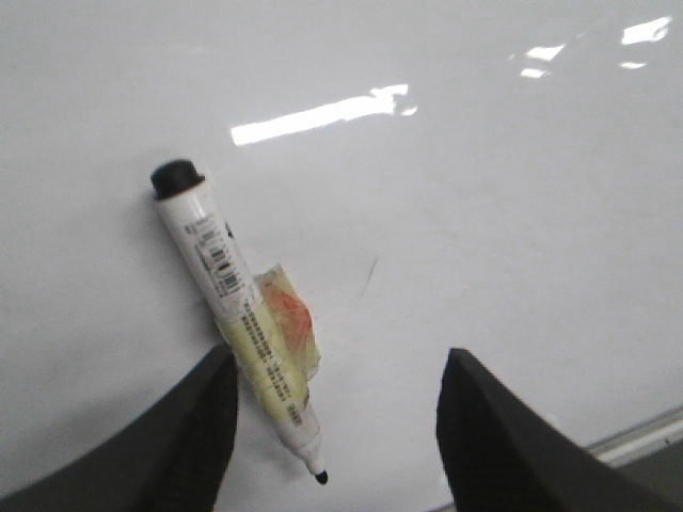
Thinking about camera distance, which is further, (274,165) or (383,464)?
(383,464)

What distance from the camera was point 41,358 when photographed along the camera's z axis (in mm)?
180

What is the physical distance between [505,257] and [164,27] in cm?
15.1

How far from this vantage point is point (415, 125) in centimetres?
18.8

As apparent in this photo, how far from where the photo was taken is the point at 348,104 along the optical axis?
18.0 centimetres

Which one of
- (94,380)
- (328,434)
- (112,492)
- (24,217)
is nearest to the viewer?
(112,492)

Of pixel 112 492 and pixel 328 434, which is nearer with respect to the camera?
pixel 112 492

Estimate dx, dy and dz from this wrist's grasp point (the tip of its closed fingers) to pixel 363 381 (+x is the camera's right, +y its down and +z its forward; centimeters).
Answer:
(0.9, 2.7, 10.0)

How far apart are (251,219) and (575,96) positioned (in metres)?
0.131

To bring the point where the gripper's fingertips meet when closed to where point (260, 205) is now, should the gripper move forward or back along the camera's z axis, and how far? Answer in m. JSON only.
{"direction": "forward", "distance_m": 0.066}

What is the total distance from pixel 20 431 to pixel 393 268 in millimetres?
145

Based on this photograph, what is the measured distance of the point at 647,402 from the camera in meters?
0.267

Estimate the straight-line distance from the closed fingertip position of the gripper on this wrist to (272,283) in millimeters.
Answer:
67

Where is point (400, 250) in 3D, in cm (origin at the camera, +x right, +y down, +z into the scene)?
(2.2, 0.6, 20.2)

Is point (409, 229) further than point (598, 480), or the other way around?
point (409, 229)

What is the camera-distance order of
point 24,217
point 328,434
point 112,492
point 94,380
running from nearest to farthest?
point 112,492 < point 24,217 < point 94,380 < point 328,434

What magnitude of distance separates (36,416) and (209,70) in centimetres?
13.4

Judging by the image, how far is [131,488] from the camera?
0.210 feet

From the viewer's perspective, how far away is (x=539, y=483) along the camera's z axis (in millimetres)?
68

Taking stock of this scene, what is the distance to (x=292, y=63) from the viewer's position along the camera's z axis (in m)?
0.171

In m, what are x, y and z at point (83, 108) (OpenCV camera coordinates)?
(-0.078, -0.038, 0.159)

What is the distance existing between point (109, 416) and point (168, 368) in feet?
0.089

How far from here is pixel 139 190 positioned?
6.73 inches

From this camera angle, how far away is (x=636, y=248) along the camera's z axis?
234mm

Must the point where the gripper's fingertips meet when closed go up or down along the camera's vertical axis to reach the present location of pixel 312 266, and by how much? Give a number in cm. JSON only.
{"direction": "up", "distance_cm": 2.1}

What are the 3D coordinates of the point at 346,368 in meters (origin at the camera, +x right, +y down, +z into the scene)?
(0.002, 0.054, 0.212)

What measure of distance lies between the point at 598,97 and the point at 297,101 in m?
0.118
